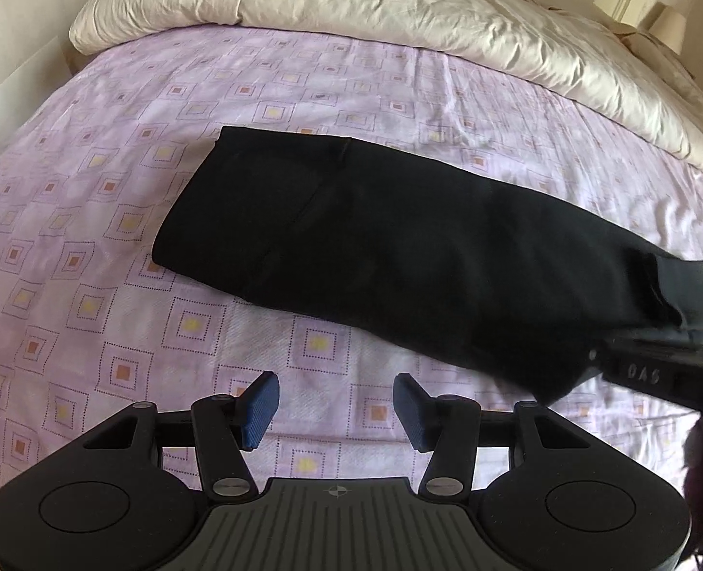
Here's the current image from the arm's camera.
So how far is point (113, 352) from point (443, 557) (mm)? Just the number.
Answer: 240
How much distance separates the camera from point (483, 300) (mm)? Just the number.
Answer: 252
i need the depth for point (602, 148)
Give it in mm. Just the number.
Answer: 447
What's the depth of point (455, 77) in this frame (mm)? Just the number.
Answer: 452
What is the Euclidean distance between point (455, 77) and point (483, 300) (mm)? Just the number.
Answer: 383
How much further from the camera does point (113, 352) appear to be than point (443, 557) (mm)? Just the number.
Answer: 161
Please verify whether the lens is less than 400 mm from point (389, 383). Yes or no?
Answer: yes
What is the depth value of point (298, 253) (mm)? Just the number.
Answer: 240
